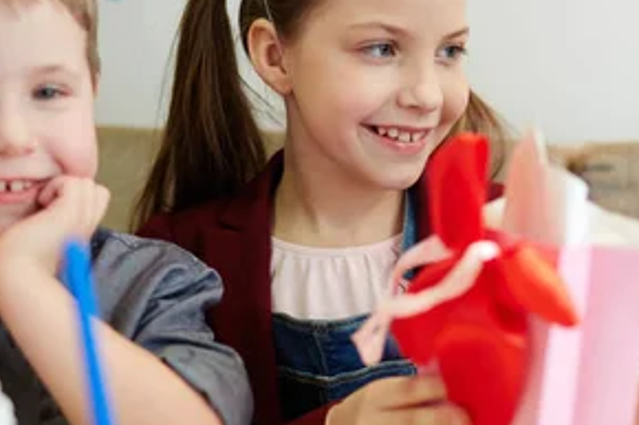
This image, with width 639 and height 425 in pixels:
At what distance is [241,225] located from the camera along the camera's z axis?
144 cm

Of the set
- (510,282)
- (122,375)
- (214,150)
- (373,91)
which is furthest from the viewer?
(214,150)

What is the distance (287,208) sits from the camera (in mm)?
1504

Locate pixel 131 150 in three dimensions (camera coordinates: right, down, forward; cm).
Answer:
(-31, -10, 216)

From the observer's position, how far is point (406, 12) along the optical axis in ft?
4.46

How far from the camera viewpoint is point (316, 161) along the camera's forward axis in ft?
4.80

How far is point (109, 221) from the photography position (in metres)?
2.22

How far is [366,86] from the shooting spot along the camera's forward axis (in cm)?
136

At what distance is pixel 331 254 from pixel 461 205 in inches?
25.7

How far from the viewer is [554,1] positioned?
237cm

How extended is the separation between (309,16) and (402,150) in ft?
0.61

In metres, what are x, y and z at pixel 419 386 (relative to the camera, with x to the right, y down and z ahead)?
(0.07, 0.12, 0.89)

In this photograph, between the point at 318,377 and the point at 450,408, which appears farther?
the point at 318,377

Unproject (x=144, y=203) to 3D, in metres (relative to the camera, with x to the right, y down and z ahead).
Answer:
(-0.22, -0.01, 1.66)

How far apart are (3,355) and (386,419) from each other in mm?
327

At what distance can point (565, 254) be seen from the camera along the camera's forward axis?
0.75 m

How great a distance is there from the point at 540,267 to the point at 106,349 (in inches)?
14.1

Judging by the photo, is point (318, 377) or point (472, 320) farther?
point (318, 377)

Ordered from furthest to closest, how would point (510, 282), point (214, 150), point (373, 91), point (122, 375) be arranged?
point (214, 150), point (373, 91), point (122, 375), point (510, 282)

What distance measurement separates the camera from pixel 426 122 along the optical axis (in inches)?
54.4

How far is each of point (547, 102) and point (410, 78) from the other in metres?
1.09

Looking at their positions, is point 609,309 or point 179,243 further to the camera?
point 179,243

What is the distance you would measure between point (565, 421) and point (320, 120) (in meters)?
0.68
